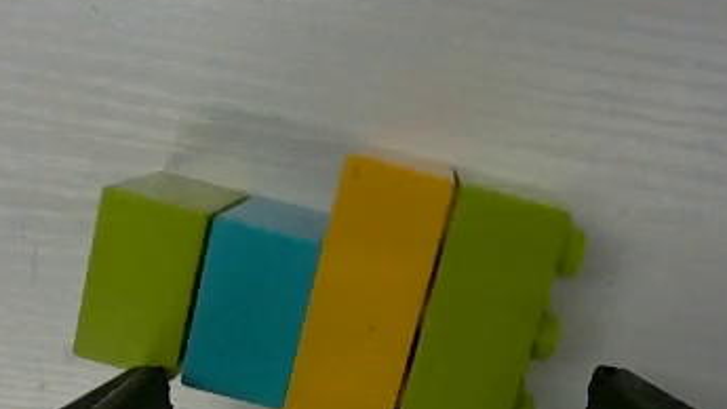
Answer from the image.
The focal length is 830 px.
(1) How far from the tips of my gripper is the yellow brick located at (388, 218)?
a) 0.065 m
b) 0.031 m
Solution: b) 0.031 m
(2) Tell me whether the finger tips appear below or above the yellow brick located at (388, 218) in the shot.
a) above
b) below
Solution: b) below
